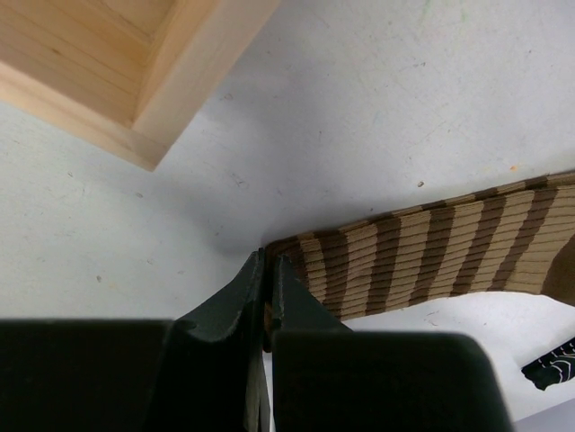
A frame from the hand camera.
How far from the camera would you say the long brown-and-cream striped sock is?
About 7.0 in.
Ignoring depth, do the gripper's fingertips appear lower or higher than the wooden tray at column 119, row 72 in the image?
Lower.
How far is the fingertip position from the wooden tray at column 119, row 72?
About 3.9 in.
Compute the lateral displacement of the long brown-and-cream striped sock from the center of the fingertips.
4.4 in to the right.
